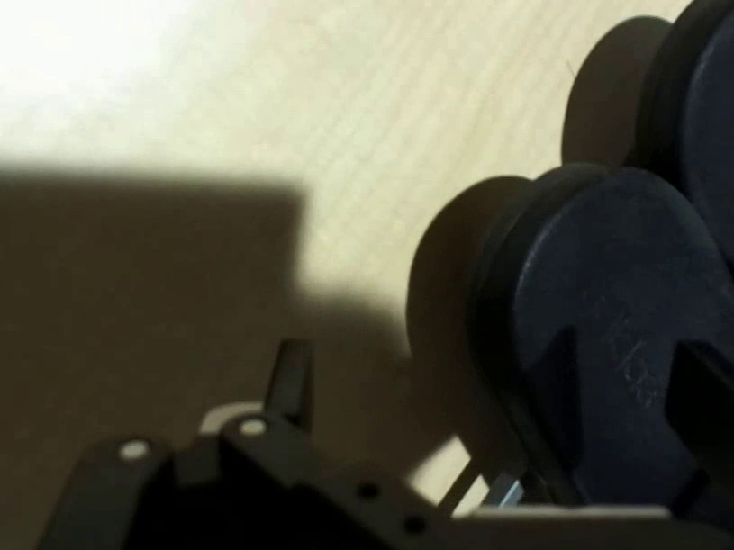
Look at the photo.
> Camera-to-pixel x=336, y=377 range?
21.6 centimetres
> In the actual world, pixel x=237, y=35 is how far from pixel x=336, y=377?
10.8 centimetres
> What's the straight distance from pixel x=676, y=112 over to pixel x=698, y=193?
2.7 centimetres
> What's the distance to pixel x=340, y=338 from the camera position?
21.3 centimetres
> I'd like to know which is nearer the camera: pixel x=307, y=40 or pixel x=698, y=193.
pixel x=307, y=40
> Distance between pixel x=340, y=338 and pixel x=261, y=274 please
3.6 centimetres
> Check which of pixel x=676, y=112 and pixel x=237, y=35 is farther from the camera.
pixel x=676, y=112
